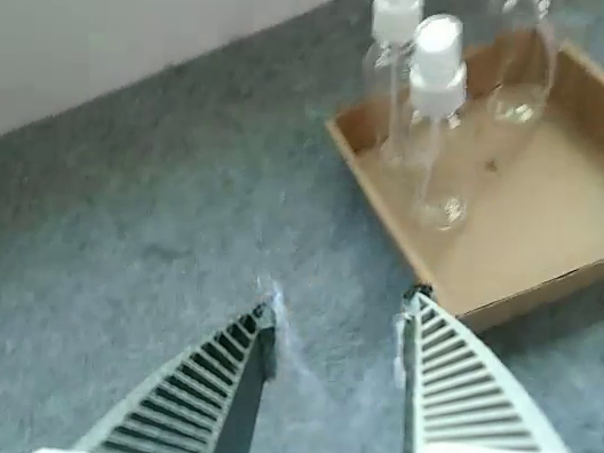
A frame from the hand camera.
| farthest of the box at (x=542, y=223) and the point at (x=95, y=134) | the point at (x=95, y=134) |
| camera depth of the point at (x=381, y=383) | 11.0 inches |
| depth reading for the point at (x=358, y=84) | 15.4 inches |
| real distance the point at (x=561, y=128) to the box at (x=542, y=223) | 2.8 inches |
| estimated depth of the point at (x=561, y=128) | 13.0 inches |
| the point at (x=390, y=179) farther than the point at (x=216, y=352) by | 8.9 inches |
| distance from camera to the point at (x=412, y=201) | 12.9 inches |
